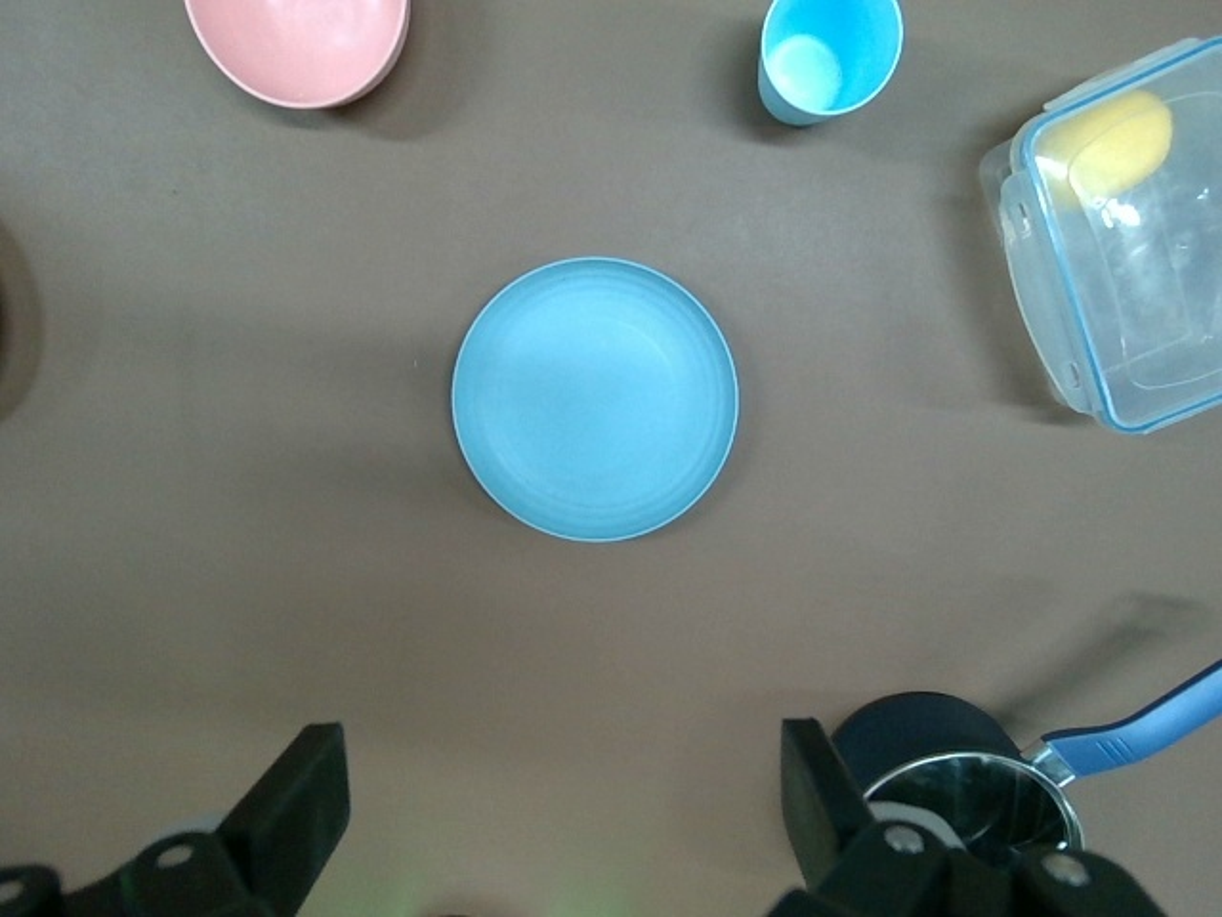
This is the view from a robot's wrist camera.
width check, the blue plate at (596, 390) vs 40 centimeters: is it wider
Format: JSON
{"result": false}
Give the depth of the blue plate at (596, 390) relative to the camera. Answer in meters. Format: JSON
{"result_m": 0.528}
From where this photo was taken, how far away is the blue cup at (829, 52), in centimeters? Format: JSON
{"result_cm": 47.1}
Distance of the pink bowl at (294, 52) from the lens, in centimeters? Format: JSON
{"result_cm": 47.3}
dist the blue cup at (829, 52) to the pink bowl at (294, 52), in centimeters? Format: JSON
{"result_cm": 34.4}
